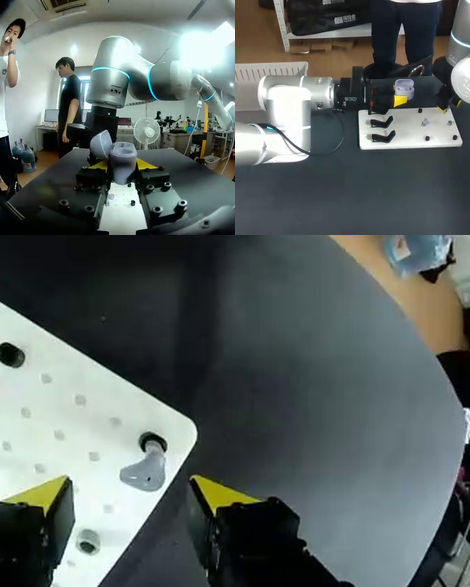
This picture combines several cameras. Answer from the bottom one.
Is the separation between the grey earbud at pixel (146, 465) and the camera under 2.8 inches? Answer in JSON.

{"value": false}

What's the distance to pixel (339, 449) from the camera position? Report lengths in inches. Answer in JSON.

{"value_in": 7.9}

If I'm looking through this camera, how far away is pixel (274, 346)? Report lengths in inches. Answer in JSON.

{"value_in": 6.9}

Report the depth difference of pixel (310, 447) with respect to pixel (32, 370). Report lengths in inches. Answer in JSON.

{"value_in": 2.9}

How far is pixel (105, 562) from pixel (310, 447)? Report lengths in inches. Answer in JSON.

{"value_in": 5.5}

